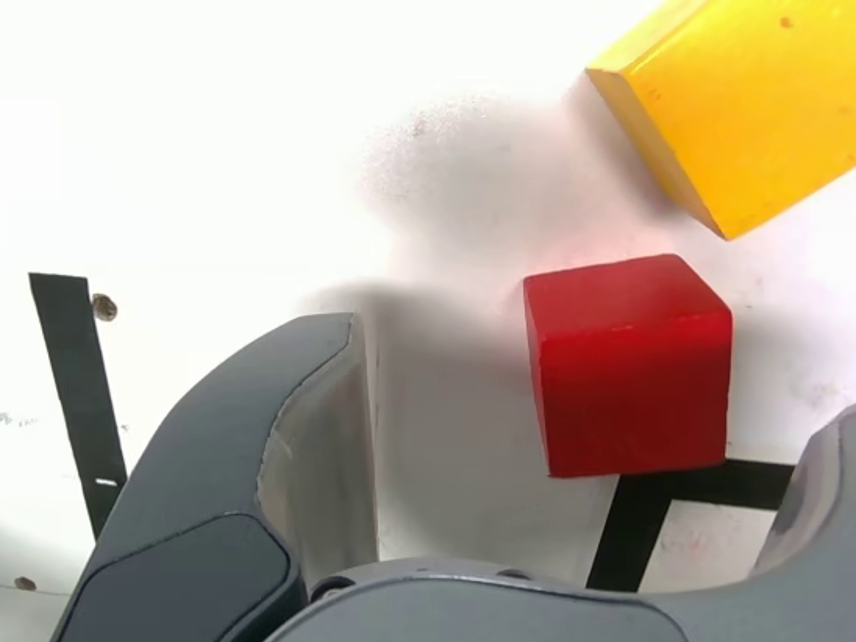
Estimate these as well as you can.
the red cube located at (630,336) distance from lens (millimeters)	129
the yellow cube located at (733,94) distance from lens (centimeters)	10.8
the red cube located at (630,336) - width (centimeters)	4.0
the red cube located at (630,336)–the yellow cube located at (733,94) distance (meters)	0.048
